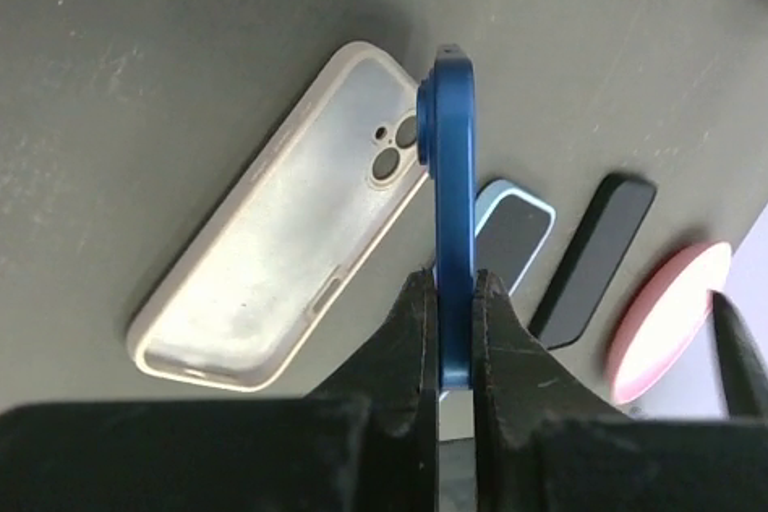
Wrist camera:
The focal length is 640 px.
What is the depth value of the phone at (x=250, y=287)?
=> 26.0 centimetres
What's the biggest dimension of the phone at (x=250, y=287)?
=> 15.6 centimetres
